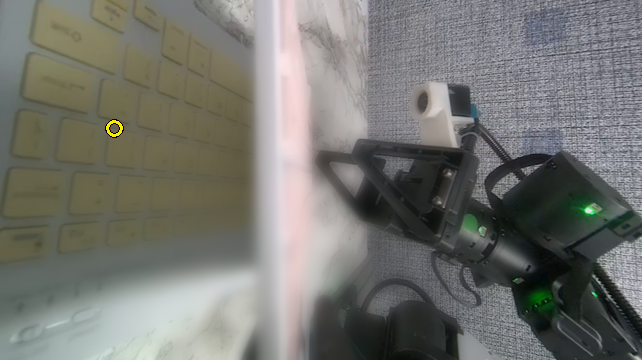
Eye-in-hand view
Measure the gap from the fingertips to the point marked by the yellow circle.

10.4 cm

